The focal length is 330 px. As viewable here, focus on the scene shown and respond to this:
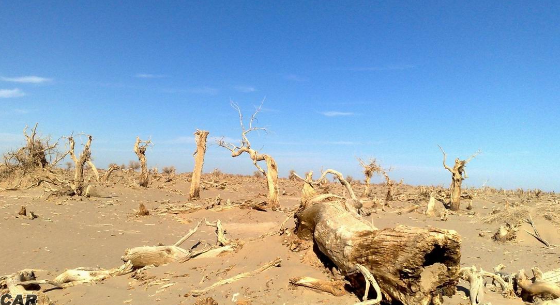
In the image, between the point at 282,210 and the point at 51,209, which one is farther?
the point at 282,210

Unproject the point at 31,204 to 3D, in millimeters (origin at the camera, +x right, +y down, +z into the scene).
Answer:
(-9332, 1973, 12618)

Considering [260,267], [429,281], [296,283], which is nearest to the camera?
[429,281]

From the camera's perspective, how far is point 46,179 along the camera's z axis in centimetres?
1669

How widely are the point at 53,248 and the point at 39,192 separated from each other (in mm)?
11101

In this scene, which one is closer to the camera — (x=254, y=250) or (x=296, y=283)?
(x=296, y=283)

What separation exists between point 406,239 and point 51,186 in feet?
63.9

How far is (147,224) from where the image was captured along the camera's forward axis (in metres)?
11.3

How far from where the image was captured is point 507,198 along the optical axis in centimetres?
1972

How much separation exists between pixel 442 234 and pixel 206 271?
3451 millimetres

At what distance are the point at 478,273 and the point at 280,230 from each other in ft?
9.55

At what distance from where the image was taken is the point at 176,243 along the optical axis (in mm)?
6847

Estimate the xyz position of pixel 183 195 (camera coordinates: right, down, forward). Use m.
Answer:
(-5.55, 2.51, 19.22)

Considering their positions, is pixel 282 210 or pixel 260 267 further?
pixel 282 210

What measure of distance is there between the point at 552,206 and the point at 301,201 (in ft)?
36.2

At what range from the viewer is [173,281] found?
4.79 metres

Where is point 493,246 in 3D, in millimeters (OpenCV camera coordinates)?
(5639, 2511, 8778)

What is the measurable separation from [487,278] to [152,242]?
780 centimetres

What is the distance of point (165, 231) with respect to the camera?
10.6m

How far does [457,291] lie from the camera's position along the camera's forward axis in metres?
4.36

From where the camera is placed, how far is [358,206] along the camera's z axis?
21.1 ft

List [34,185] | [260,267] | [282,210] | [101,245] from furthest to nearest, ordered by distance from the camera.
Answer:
1. [34,185]
2. [282,210]
3. [101,245]
4. [260,267]

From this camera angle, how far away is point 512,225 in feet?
33.3
